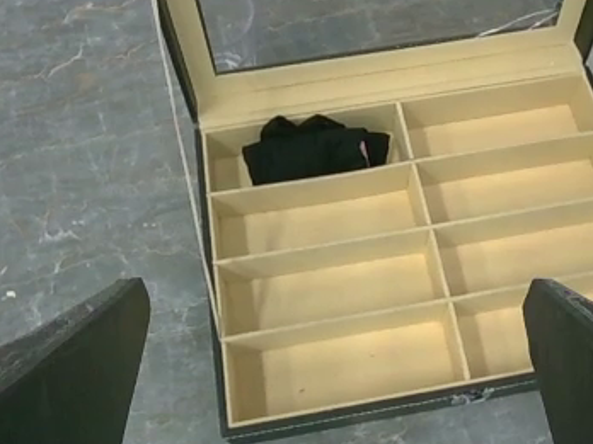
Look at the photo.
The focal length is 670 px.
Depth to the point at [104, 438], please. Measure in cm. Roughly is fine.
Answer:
13 cm
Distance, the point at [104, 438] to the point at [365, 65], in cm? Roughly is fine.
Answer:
47 cm
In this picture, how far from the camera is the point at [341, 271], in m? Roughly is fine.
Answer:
0.53 m
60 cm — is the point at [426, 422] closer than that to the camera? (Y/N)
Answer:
Y
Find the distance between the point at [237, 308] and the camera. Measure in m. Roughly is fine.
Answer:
0.52 m
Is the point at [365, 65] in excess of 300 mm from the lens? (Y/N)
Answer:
Y
